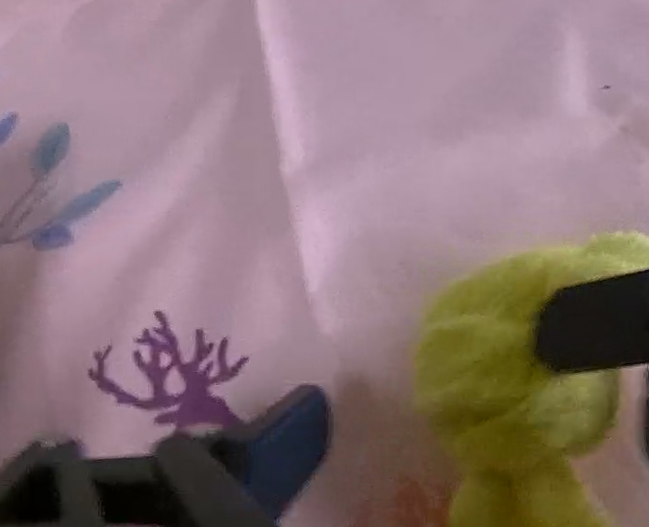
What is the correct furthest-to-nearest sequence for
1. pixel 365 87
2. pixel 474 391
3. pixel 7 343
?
pixel 365 87 > pixel 7 343 > pixel 474 391

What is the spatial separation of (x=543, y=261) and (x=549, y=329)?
2.0 centimetres

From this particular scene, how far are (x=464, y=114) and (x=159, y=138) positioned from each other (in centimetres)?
11.9

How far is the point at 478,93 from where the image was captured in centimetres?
25.6

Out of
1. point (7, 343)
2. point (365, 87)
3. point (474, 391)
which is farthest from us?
point (365, 87)

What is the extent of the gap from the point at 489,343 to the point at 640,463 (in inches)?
2.42

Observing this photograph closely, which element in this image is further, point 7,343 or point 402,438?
point 7,343

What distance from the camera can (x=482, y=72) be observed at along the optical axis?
26.3cm

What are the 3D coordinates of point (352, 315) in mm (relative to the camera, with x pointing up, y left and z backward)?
(-15, -8, -203)

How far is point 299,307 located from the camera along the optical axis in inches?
8.18

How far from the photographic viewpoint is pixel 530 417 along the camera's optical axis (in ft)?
0.445

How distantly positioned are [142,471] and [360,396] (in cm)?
9.8

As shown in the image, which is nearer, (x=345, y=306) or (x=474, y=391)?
(x=474, y=391)

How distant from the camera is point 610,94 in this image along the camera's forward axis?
24.8 cm

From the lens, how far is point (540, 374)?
13.9 centimetres

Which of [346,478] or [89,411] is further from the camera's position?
[89,411]

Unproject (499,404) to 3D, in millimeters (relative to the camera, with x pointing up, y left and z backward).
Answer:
(-30, -36, -140)

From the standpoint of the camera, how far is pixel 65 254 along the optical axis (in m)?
0.234

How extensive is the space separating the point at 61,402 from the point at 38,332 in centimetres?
2.9

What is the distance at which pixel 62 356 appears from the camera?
209mm

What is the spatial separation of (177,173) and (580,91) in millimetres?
159

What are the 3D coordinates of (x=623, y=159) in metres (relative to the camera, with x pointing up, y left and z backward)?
(0.038, -0.106, -0.226)

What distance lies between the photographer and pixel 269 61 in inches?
10.97
